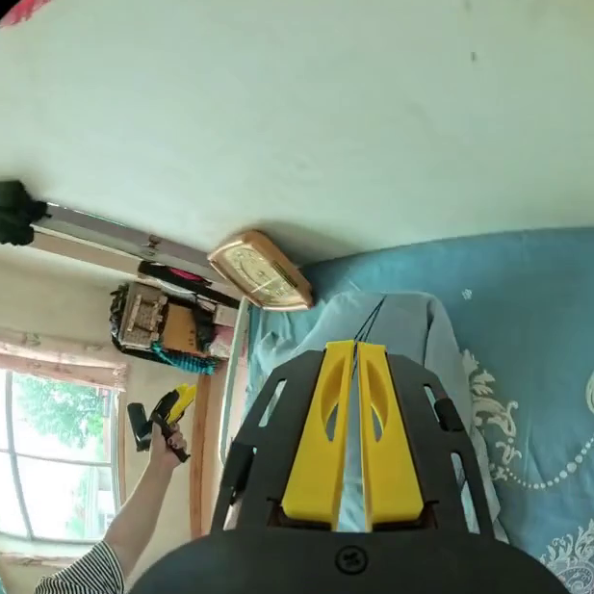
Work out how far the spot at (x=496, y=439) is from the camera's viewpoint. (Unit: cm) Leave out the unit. 40.5
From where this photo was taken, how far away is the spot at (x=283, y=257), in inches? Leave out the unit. 38.9
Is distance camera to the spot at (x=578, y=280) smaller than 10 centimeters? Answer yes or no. no
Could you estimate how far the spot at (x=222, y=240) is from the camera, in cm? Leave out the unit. 113.5
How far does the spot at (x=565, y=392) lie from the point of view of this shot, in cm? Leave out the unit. 32.7
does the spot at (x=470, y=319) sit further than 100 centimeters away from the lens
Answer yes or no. no
